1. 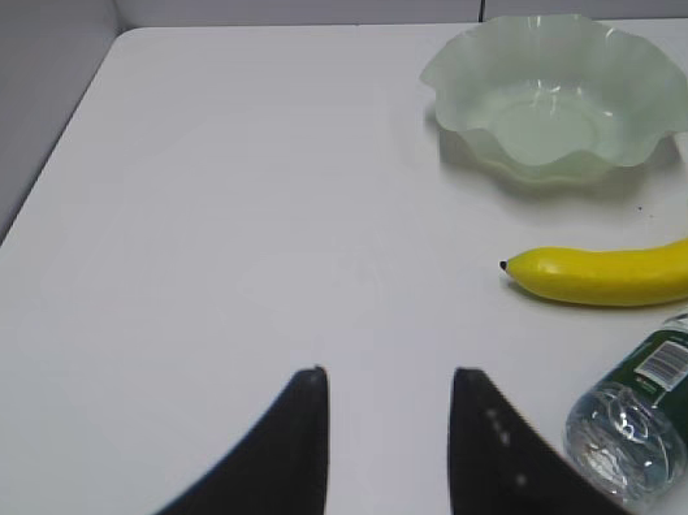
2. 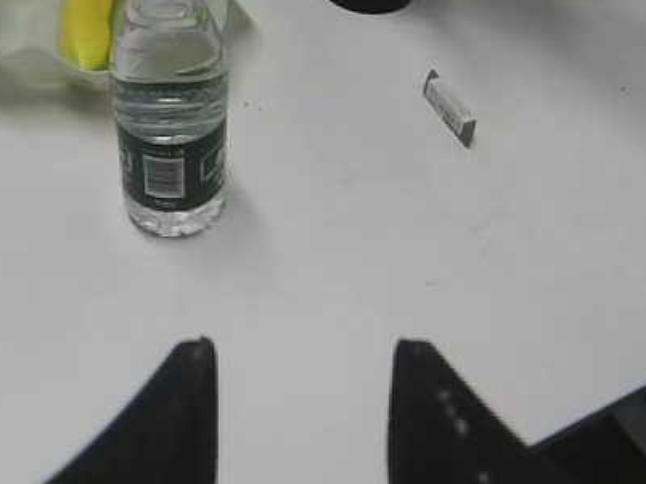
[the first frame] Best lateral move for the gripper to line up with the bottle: right.
